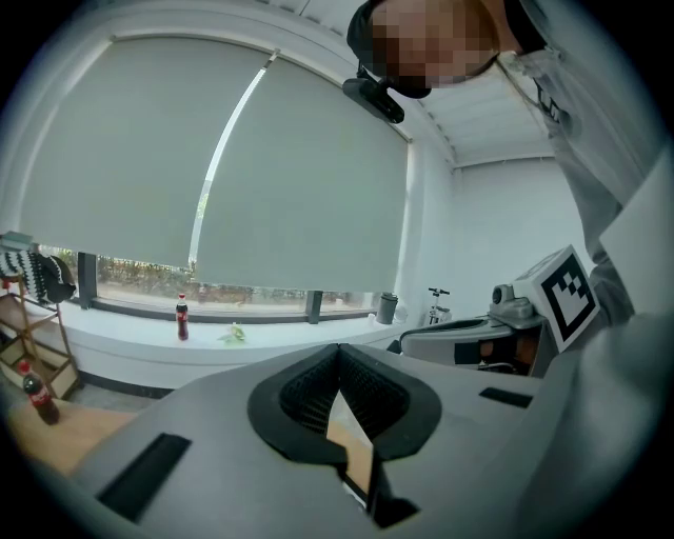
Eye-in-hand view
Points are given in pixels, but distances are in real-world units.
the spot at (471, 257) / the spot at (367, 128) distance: 233 centimeters
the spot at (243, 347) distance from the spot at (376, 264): 135 centimeters
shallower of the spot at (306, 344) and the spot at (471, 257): the spot at (306, 344)
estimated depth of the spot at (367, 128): 135 centimeters
